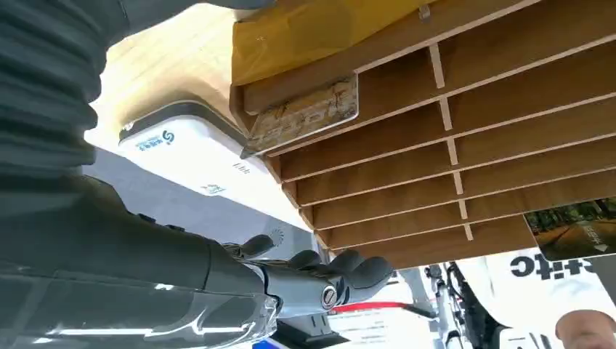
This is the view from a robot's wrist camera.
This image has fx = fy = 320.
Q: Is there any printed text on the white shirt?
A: Yes, there is dark lettering on the white shirt.
Q: Is point (269, 137) in excess of 0.09 meters from the lens? Reply YES or NO.
A: YES
Q: In this picture, how far from the camera is point (152, 94), in metres? Reply in plain English.
A: The distance from the camera to point (152, 94) is 0.236 meters.
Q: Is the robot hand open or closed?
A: The robot hand looks open, with its fingers extended.
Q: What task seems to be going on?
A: The robot seems to be handling or sorting cards in a slotted wooden rack.
Q: I'd like the distance from the camera to the patterned card located at (305, 113). (in metres) Reply in plain English.
A: The estimated depth of the patterned card located at (305, 113) from the camera is 0.138 meters.
